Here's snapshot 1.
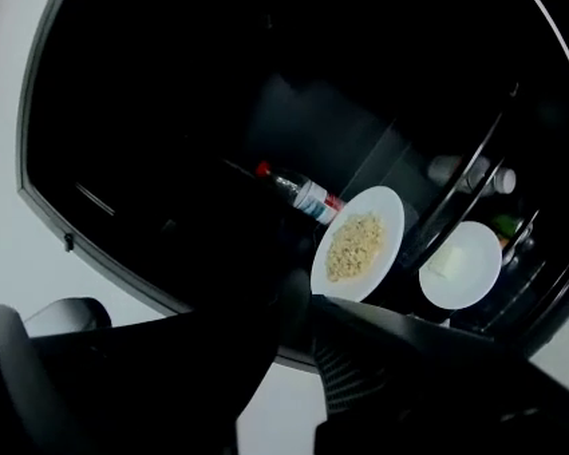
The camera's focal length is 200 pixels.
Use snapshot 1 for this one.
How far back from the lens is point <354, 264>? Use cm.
Around 20.8 centimetres.
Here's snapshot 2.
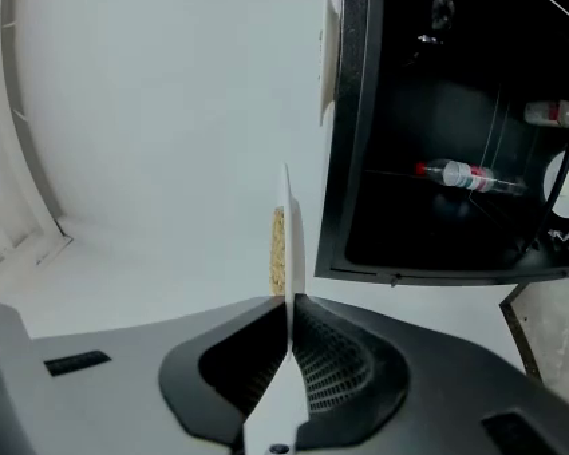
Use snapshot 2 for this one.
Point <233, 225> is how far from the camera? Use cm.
Around 71.6 centimetres.
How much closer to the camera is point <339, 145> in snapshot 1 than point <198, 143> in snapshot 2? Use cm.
17.8 centimetres.
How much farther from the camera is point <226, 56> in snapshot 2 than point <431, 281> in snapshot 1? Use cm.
8.2 centimetres.
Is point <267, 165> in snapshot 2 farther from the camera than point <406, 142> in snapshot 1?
Yes.
